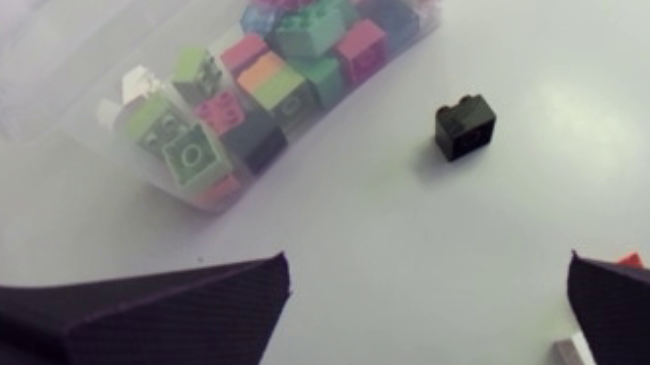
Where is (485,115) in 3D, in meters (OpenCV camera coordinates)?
(0.092, -0.039, 0.244)

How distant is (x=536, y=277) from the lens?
0.762 ft

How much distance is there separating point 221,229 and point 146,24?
0.569ft

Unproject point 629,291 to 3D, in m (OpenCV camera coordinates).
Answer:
(0.056, 0.022, 0.068)

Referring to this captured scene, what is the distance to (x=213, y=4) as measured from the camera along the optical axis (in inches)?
6.44

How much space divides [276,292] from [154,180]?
0.471 ft

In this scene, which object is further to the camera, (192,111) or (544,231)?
(544,231)

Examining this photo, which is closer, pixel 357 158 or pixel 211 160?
pixel 211 160

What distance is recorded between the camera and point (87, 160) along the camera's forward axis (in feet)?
1.117

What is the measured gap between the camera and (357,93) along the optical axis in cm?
30.7

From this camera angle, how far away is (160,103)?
18.5 centimetres

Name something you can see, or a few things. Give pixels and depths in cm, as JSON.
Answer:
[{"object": "black brick", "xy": [465, 127], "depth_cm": 24.4}]

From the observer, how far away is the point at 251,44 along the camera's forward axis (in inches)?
7.81

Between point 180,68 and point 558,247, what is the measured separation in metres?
0.223

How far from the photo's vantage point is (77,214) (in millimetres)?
322

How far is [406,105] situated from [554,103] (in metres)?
0.103

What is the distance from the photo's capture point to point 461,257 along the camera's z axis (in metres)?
0.247

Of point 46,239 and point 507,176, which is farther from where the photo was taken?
point 46,239
